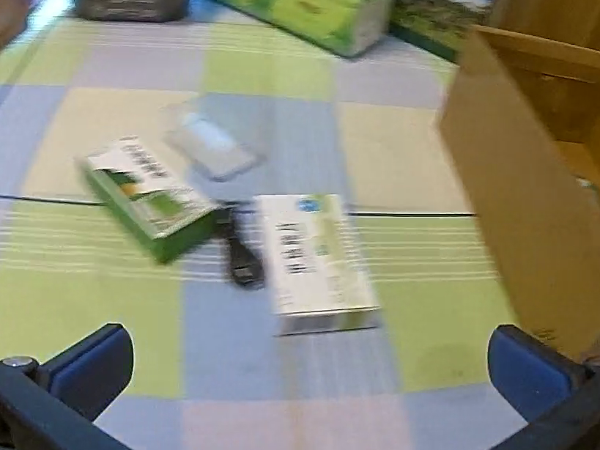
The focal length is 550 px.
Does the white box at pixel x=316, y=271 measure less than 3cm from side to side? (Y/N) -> N
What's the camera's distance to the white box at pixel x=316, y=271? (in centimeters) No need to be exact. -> 38cm from the camera.
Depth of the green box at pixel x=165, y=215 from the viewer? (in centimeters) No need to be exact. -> The green box at pixel x=165, y=215 sits about 39cm away.
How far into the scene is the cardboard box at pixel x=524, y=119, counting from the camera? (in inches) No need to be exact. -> Maybe 16in.
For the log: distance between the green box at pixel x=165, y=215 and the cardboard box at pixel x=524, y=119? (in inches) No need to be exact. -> Roughly 11in.
